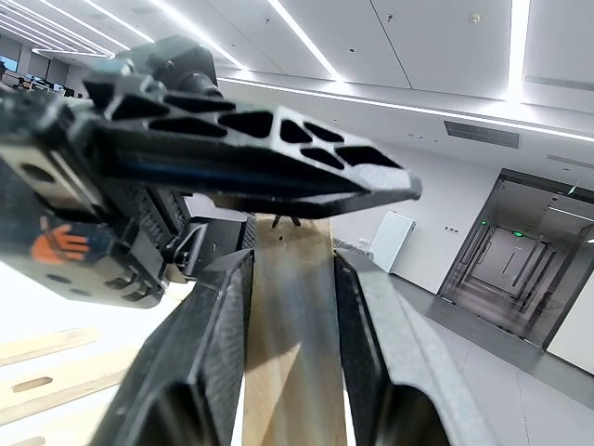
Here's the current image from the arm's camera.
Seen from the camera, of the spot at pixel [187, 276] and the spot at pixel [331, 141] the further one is the spot at pixel [187, 276].
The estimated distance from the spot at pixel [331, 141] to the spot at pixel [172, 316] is 6 cm.
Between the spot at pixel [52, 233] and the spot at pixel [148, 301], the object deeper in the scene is the spot at pixel [148, 301].
